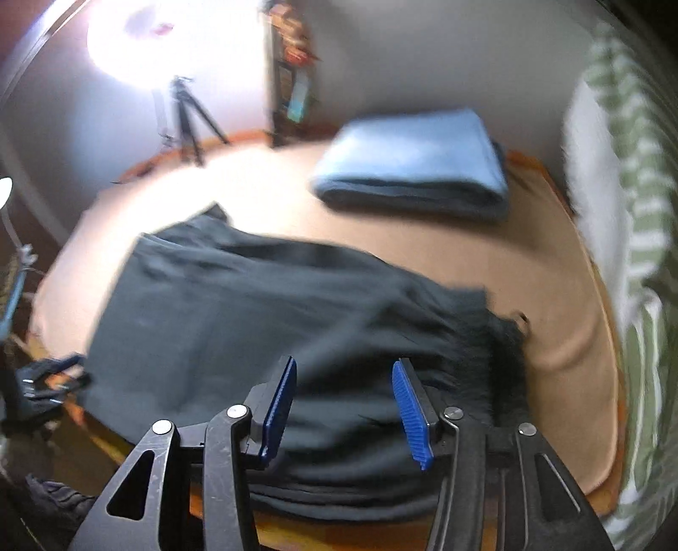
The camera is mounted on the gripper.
Input: how far the folded blue towel near [415, 165] from point [445, 82]
(in centimeters) No need to be exact.
Output: Looks like 26 centimetres.
Input: Tell me how far into the scene the folded blue towel near [415, 165] sits, measured from the camera. (in centimeters) No need to be exact.
Output: The folded blue towel near [415, 165] sits about 29 centimetres away.
Input: camera to point [503, 139] distance pls
(in centimeters) No need to be exact.
Output: I'd say 40 centimetres.
Input: Report the depth value at point [200, 433]. (in centimeters) No need to be exact.
Output: I'd say 7 centimetres.
Input: How far does the camera sit from point [432, 254] (centimeters)? No need to be exact.
Output: Point [432, 254] sits about 26 centimetres away.
Input: whether point [325, 137] is farther from the viewer than point [506, 410]
(Y/N)
Output: Y
Input: How far away does point [420, 90] sit from the point where this was shot (centimeters)? No need to be exact.
Output: The depth is 37 centimetres.
